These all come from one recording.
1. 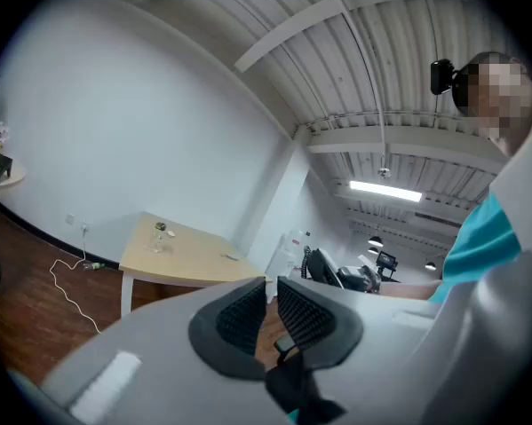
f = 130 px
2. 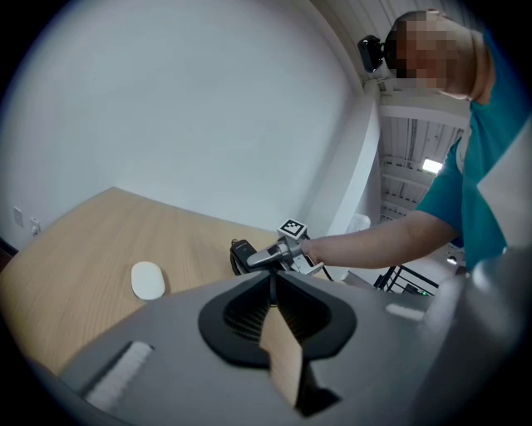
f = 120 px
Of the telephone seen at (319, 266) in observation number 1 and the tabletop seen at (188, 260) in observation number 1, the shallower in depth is the telephone.
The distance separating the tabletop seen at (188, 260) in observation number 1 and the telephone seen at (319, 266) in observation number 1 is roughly 69.3 cm.
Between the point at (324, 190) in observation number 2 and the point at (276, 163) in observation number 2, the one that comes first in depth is the point at (276, 163) in observation number 2.
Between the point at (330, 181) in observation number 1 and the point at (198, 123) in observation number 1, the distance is 279.7 cm.
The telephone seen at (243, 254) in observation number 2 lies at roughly 30.5 cm from the camera.
